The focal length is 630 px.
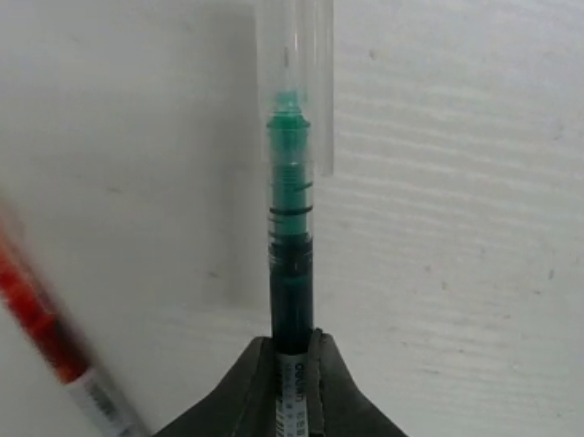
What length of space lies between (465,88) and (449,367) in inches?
3.24

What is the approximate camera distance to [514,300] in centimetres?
18.3

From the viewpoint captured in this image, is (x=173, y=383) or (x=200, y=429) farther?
(x=173, y=383)

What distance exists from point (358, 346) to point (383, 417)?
3.70 inches

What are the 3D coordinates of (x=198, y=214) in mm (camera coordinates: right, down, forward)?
(-25, -1, 173)

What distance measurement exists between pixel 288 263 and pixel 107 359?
7.8cm

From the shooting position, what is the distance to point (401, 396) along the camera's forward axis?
0.623 ft

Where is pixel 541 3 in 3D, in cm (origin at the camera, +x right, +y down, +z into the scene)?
(6.4, -5.5, 16.2)

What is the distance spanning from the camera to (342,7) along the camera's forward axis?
16.1cm

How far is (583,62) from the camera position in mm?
166

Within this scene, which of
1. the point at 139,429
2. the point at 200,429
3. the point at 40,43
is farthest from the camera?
the point at 139,429

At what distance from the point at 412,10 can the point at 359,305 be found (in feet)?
0.265

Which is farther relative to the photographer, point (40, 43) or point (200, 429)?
point (40, 43)

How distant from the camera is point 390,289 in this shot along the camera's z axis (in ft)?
0.593

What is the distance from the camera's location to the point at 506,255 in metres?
0.179

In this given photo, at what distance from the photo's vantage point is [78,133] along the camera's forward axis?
16.7cm

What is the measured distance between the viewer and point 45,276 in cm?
17.5

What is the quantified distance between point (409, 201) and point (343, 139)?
0.083 feet

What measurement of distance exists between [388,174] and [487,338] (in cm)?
6.0

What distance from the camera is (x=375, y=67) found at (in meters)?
0.165

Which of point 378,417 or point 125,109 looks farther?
point 125,109

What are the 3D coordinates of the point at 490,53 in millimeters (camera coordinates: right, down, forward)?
(52, -43, 165)

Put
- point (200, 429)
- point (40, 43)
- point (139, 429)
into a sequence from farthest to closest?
point (139, 429)
point (40, 43)
point (200, 429)
